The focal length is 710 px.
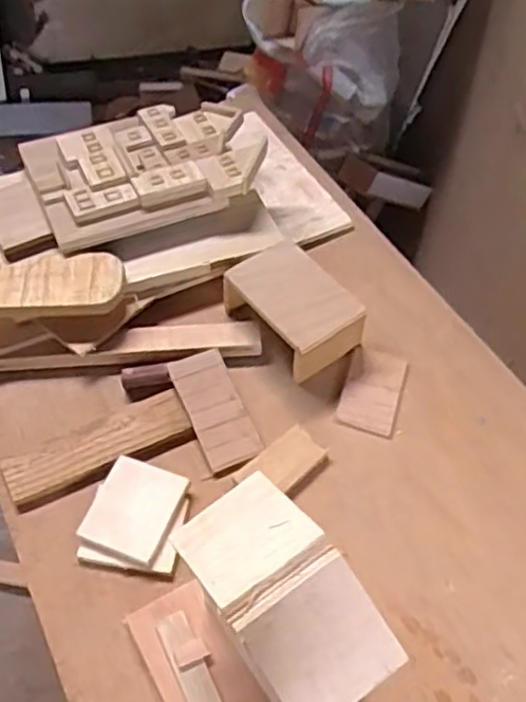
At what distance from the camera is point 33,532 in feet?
2.103

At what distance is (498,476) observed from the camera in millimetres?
704

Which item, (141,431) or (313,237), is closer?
(141,431)

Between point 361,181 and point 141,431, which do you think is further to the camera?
point 361,181

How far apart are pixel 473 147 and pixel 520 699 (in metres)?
1.139

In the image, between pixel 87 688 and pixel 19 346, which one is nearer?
pixel 87 688

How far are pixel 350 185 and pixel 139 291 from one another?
0.869m

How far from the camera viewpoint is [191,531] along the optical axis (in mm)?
532

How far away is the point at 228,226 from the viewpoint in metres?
0.820

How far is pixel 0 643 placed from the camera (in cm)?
130.7

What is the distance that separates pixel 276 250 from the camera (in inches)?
31.14

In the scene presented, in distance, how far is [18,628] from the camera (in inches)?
52.23

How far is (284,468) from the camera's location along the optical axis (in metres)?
0.683

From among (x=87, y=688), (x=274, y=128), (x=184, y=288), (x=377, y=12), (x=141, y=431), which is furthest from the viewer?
(x=377, y=12)

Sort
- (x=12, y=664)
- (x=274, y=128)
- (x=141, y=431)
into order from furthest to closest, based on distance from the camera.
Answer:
(x=12, y=664) > (x=274, y=128) > (x=141, y=431)

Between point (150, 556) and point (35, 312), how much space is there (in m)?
0.282

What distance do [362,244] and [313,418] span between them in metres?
0.250

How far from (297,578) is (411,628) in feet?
0.611

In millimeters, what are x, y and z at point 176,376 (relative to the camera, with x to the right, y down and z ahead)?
(-89, 27, 727)

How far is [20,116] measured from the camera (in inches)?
84.78

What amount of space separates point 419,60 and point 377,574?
1195 mm

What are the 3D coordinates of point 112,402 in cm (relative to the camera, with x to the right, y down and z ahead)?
(-15.5, 5.3, 72.2)

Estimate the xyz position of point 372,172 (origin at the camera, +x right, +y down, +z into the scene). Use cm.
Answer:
(23.4, -38.4, 156.1)
